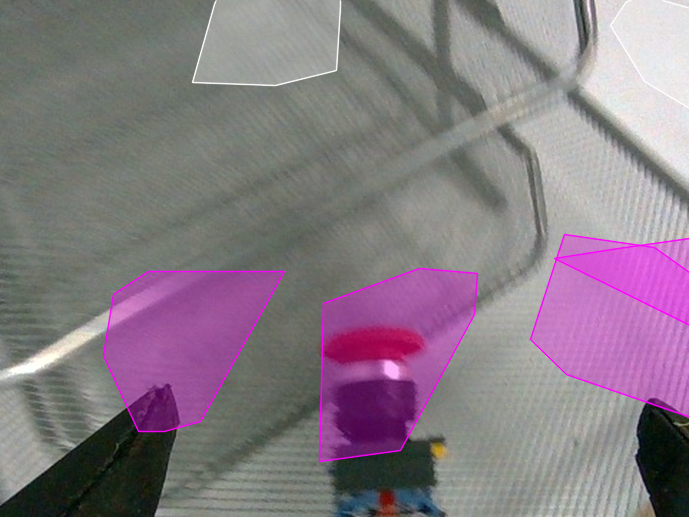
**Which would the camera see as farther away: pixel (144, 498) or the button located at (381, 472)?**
My answer is the button located at (381, 472).

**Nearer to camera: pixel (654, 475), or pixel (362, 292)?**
That's pixel (654, 475).

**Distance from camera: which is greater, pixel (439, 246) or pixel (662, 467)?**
It's pixel (439, 246).

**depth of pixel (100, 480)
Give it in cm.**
The camera is 7.6 cm from pixel (100, 480).

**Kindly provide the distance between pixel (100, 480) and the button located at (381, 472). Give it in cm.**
Around 11.4 cm.

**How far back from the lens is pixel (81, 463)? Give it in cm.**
Roughly 7.8 cm from the viewpoint.

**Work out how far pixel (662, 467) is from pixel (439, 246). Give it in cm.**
~23.4 cm

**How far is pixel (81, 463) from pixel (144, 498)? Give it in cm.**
About 1.5 cm apart.

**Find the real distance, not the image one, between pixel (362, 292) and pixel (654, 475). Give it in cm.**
My estimate is 22.3 cm.

